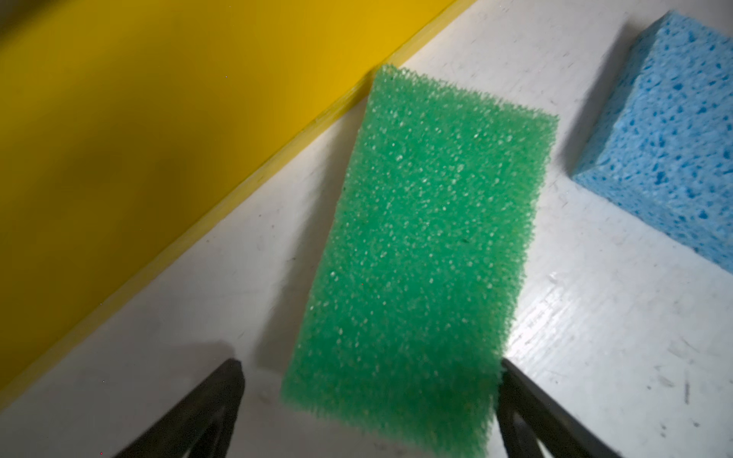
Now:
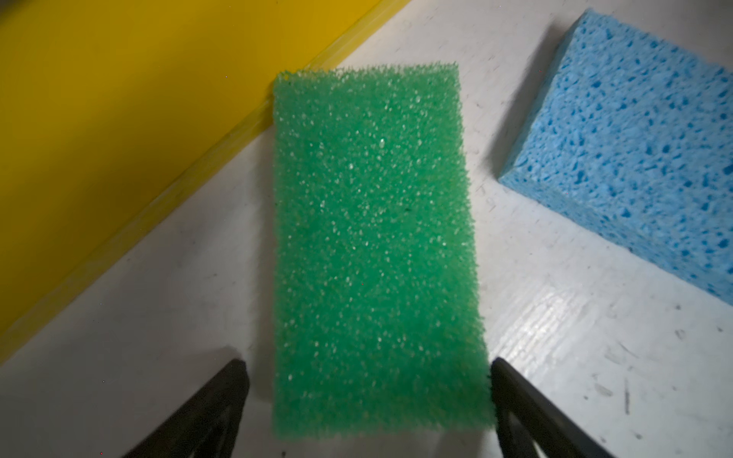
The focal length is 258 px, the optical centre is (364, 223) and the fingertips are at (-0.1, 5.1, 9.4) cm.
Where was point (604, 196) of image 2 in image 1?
[683, 198]
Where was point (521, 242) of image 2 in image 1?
[591, 238]
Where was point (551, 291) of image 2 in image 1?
[619, 286]
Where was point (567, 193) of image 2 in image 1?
[648, 193]
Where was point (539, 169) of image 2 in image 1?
[621, 168]
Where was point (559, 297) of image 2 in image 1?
[626, 292]
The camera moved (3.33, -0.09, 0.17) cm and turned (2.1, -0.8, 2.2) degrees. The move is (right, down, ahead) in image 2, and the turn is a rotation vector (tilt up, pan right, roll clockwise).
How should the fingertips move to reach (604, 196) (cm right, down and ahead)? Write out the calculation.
Match in image 1: (683, 198)
Lens distortion: small
Corrected for the turn = (683, 198) rotated by (-2.1, 0.8, -2.2) degrees = (690, 195)
Shift in x = 690 - 604 = 86 px
Pixels from centre = 690 - 364 = 326 px
Depth = (focal length * move right - pixels from centre * move ahead) / shift = (258 * 3.33 - 326 * 0.17) / 86 = (859.14 - 55.42) / 86 = 803.72 / 86 = 9.3 cm
Right of the camera = (x - centre x) * depth / focal length = (604 - 364) * 9.3 / 258 = 8.7 cm
Down from the camera = (y - centre y) * depth / focal length = (196 - 223) * 9.3 / 258 = -1.0 cm
Offset = (right, down, depth) - fingertips = (8.7, -1.0, 9.3) - (-0.1, 5.1, 9.4) = (8.8, -6.1, -0.1) cm
Between the fingers? no
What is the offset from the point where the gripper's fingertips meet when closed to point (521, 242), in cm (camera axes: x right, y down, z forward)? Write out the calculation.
Match in image 1: (591, 238)
Lens distortion: small
Corrected for the turn = (591, 238) rotated by (-2.1, 0.8, -2.2) degrees = (599, 239)
Shift in x = 599 - 521 = 78 px
Pixels from centre = 599 - 364 = 235 px
Depth = (focal length * move right - pixels from centre * move ahead) / shift = (258 * 3.33 - 235 * 0.17) / 78 = (859.14 - 39.95) / 78 = 819.19 / 78 = 10.5 cm
Right of the camera = (x - centre x) * depth / focal length = (521 - 364) * 10.5 / 258 = 6.4 cm
Down from the camera = (y - centre y) * depth / focal length = (242 - 223) * 10.5 / 258 = 0.8 cm
Offset = (right, down, depth) - fingertips = (6.4, 0.8, 10.5) - (-0.1, 5.1, 9.4) = (6.5, -4.3, 1.1) cm
Between the fingers? no
